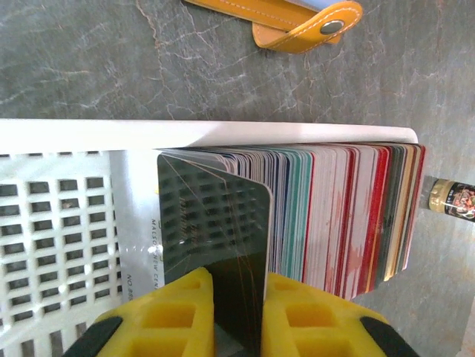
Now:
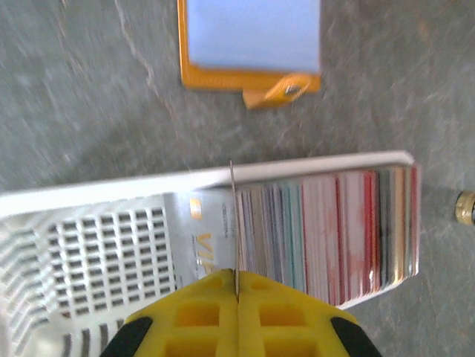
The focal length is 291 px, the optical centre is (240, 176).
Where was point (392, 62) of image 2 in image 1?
[408, 27]
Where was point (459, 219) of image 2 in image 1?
[431, 206]
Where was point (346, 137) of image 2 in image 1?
[353, 107]
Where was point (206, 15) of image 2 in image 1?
out of view
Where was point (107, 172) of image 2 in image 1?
[48, 109]
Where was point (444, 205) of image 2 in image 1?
[422, 192]
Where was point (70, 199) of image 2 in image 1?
out of view
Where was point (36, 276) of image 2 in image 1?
out of view
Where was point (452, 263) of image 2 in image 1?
[417, 249]
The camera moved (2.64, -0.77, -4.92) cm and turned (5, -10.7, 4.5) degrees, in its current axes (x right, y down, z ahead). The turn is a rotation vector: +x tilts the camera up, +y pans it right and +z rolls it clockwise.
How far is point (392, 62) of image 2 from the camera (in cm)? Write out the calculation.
Match in image 1: (408, 27)
Lens distortion: small
Without the rotation = (408, 27) rotated by (-5, 10.7, -4.5) degrees = (467, 25)
Disparity in x = 467 - 392 = 75 px
Pixels from centre = 467 - 240 = 227 px
Depth = (focal length × move right - pixels from centre × move ahead) / disparity = (291 × 2.64 - 227 × (-4.92)) / 75 = (768.24 - (-1116.84)) / 75 = 1885.08 / 75 = 25.1 cm
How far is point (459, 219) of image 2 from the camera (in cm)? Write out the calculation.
Match in image 1: (431, 206)
Lens distortion: small
Without the rotation = (431, 206) rotated by (-5, 10.7, -4.5) degrees = (527, 219)
Disparity in x = 527 - 459 = 68 px
Pixels from centre = 527 - 240 = 287 px
Depth = (focal length × move right - pixels from centre × move ahead) / disparity = (291 × 2.64 - 287 × (-4.92)) / 68 = (768.24 - (-1412.04)) / 68 = 2180.28 / 68 = 32.1 cm
